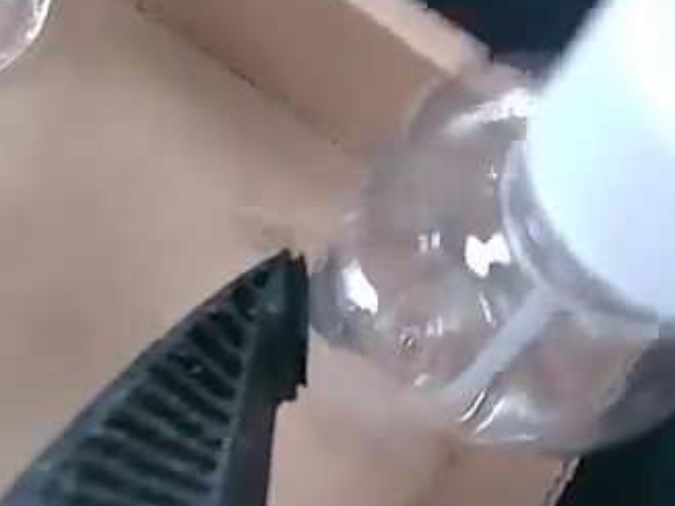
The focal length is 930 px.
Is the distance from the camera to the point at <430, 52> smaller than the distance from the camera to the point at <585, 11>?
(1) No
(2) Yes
2
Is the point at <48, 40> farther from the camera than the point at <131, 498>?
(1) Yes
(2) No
1
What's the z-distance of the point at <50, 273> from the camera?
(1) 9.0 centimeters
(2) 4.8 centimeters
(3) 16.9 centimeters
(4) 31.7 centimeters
3
